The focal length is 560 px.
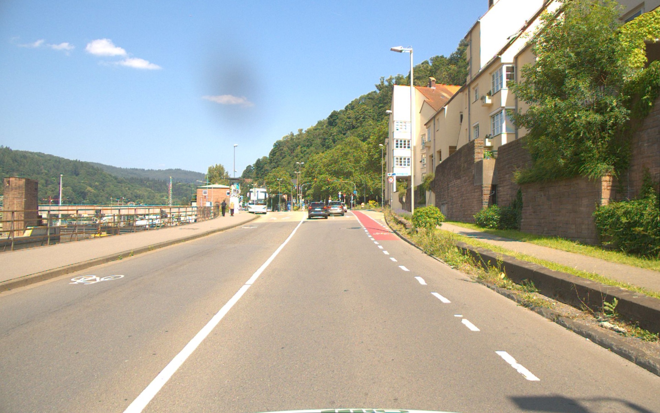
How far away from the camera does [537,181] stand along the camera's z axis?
20.2m

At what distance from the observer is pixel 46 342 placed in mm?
6241

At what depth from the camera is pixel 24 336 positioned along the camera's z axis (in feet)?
21.1

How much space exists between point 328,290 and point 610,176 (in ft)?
32.9

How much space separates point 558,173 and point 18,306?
15.7 meters

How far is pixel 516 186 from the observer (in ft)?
81.7

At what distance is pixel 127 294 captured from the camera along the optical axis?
9.40 m

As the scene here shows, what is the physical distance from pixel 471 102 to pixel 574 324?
36.9 metres

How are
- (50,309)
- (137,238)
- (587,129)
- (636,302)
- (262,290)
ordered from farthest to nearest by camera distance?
(137,238)
(587,129)
(262,290)
(50,309)
(636,302)

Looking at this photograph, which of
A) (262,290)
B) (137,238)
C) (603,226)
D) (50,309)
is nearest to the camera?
(50,309)

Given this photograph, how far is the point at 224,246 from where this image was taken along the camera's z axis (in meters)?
20.0

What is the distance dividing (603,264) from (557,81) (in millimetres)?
7013

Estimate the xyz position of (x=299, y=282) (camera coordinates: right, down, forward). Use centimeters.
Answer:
(-70, 149, 1103)

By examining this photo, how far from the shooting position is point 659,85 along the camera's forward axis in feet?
47.0

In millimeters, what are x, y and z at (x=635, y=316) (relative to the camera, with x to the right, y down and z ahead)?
(3606, 1295, 6666)

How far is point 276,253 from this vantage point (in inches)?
671

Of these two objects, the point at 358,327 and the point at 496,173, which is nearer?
the point at 358,327

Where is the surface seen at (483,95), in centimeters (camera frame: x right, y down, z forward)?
(1046, -724, 3927)

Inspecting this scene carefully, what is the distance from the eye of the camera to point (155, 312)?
26.2 ft

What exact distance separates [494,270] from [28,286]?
931 centimetres

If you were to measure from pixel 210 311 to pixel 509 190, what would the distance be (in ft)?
67.7

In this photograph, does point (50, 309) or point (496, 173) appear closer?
point (50, 309)

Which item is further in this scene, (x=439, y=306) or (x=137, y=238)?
(x=137, y=238)
